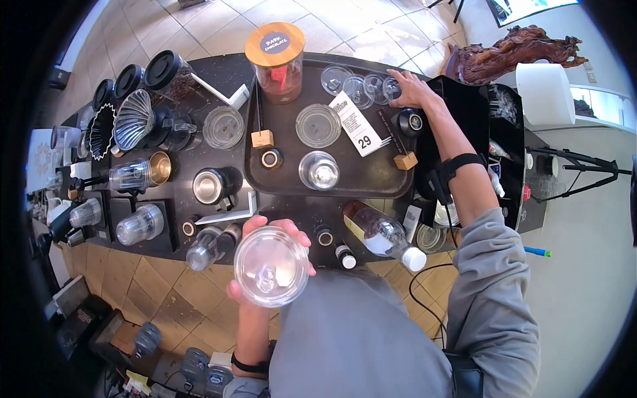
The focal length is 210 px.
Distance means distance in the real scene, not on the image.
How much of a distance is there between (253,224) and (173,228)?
429mm

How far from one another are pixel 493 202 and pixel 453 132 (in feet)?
0.47

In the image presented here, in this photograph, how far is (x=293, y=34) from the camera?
24.7 cm

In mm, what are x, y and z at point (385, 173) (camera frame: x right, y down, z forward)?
(140, -78, 557)

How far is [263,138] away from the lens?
1.368 ft

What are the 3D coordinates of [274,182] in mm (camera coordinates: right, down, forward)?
(-150, -47, 491)

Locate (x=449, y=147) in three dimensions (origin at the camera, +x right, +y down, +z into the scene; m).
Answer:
(0.201, -0.094, 0.313)

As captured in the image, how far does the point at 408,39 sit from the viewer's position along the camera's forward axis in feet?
4.23

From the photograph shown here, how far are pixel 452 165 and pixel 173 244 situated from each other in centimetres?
71.4

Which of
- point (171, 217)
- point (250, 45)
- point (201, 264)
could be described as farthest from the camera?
point (171, 217)

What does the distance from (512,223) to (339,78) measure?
73.7 cm

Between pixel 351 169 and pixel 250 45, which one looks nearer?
pixel 250 45

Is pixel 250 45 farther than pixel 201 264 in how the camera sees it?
No

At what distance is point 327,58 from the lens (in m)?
0.46

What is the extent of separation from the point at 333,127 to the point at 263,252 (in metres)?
0.34

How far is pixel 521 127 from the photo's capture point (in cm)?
37.7

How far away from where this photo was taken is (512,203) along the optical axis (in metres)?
0.50

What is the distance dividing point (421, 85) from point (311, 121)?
0.931 ft

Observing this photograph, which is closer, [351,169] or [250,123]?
[250,123]

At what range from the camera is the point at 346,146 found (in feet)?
1.68

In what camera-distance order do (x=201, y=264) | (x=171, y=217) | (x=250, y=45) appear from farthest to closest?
1. (x=171, y=217)
2. (x=201, y=264)
3. (x=250, y=45)

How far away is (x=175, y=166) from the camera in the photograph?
1.391 ft

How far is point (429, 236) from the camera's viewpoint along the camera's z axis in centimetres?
64.5
